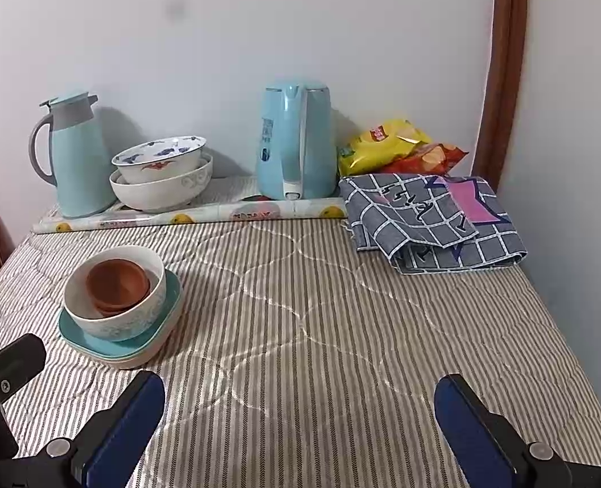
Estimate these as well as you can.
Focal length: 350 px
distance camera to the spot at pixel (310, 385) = 32 centimetres
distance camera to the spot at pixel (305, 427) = 28 centimetres
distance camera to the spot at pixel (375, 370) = 34 centimetres
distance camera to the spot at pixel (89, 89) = 59 centimetres
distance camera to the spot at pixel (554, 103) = 48 centimetres
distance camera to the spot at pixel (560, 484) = 5 centimetres
